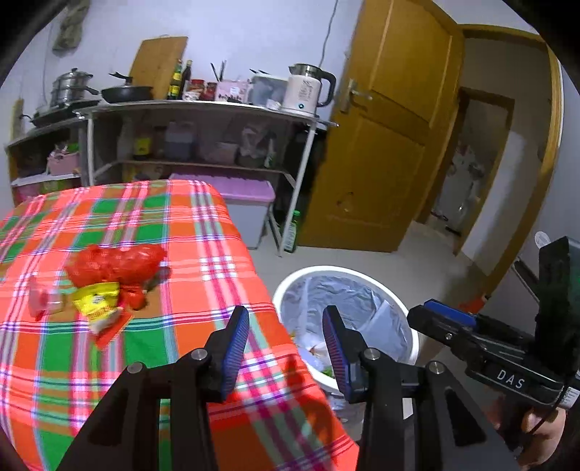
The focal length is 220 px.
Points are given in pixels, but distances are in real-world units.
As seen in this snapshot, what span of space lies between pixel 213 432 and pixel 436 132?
162.3 centimetres

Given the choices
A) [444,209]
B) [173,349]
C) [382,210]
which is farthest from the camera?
[444,209]

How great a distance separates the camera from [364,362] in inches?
2.87

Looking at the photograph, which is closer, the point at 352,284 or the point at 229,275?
the point at 229,275

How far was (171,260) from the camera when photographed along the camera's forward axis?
256mm

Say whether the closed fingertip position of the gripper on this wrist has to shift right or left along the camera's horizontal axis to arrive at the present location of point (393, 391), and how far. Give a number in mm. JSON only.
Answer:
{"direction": "right", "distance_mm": 34}

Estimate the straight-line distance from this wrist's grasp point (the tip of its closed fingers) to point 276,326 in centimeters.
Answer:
10.2

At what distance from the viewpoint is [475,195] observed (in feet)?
8.04

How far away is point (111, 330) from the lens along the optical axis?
0.15 meters

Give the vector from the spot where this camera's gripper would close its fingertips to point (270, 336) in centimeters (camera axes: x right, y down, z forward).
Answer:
(-1.7, 4.7, 8.0)

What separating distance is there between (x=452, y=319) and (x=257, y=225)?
1035 millimetres

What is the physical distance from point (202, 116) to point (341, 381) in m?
1.29

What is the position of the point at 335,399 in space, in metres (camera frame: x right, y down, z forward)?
(0.060, 0.181, 0.230)

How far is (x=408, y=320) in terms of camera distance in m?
0.14

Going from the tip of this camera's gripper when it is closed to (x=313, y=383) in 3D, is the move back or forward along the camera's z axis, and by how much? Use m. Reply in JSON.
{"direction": "forward", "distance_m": 0.050}

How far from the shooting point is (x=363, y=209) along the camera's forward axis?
1276 mm

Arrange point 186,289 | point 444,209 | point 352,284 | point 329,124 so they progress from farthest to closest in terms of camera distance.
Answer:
point 444,209
point 329,124
point 352,284
point 186,289

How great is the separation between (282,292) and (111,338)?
239mm

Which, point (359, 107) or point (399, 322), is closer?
point (399, 322)

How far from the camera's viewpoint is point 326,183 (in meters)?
1.12

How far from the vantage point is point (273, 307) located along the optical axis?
25.1 cm

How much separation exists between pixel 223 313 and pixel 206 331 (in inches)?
1.13

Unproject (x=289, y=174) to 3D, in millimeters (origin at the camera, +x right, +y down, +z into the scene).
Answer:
(13, -436, 1172)

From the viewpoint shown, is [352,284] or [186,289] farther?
[352,284]

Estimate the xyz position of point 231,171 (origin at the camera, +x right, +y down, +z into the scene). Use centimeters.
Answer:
(-31.9, -46.6, 118.2)

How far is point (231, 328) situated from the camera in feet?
0.32

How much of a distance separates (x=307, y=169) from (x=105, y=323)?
3.882ft
